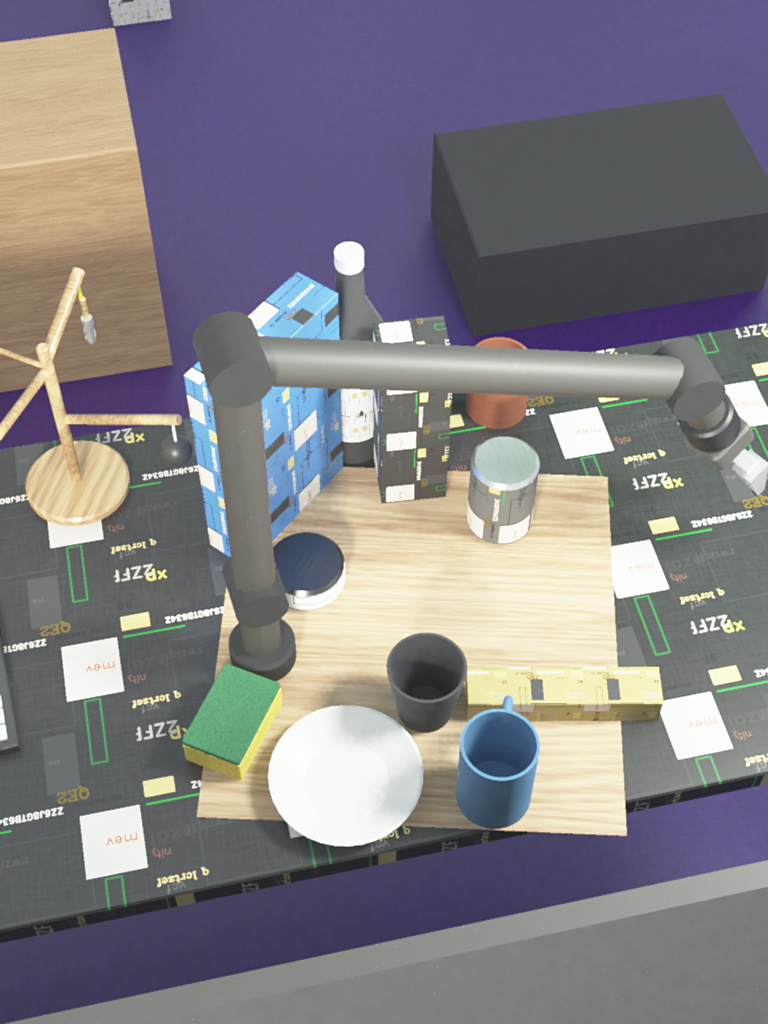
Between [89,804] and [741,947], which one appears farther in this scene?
[89,804]

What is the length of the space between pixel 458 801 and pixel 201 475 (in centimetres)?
43.0

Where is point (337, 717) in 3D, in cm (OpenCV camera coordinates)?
(-4.8, 21.0, 153.7)

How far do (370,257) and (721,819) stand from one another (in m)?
1.415

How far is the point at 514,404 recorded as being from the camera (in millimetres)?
1759

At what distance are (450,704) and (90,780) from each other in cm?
37.1

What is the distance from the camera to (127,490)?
1.724 meters

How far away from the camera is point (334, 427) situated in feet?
5.499

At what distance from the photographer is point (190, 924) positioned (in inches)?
91.65

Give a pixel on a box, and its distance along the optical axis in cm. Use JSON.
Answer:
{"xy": [567, 693], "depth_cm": 153.2}

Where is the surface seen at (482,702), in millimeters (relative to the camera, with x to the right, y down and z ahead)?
(100, 193, 1526)

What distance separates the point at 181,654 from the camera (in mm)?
1602

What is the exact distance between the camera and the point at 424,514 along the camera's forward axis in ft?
5.618

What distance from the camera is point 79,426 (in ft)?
9.587

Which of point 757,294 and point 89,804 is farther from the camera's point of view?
point 757,294

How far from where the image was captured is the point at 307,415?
5.261ft

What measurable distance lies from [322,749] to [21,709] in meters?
0.318

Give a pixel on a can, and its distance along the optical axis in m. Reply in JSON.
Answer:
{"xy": [502, 490], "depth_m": 1.601}

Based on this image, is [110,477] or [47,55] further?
[47,55]
